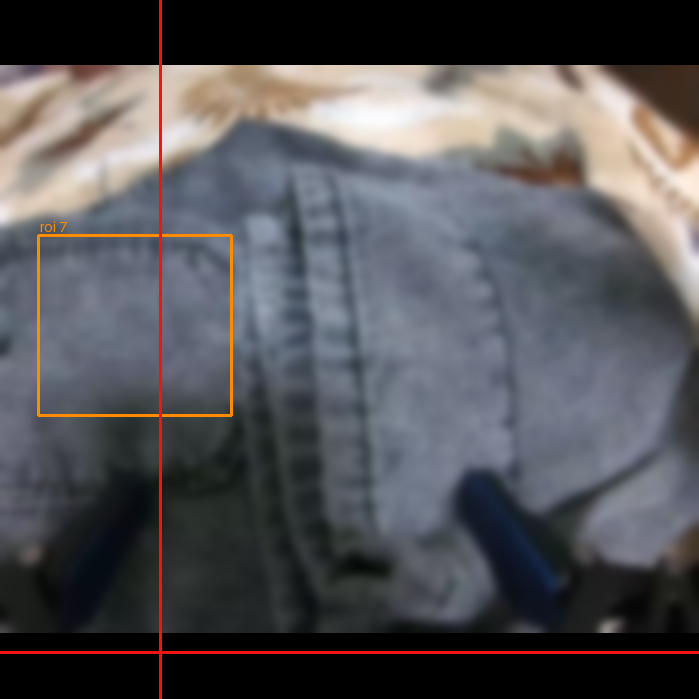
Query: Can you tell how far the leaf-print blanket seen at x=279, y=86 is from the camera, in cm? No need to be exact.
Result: 26 centimeters.
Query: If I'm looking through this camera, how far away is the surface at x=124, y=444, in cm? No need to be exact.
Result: 10 centimeters.
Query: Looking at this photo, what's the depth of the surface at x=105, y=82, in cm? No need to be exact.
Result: 32 centimeters.
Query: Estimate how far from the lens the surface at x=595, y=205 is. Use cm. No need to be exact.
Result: 16 centimeters.
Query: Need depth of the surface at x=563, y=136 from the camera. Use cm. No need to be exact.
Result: 22 centimeters.
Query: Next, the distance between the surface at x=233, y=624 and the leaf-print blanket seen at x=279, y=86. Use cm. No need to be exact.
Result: 35 centimeters.
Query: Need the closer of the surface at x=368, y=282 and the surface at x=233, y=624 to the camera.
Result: The surface at x=233, y=624.
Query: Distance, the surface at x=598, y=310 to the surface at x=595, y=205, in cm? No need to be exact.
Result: 8 centimeters.
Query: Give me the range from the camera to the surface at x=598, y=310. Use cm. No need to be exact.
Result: 12 centimeters.
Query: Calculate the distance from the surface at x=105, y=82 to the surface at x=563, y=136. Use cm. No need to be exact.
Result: 52 centimeters.
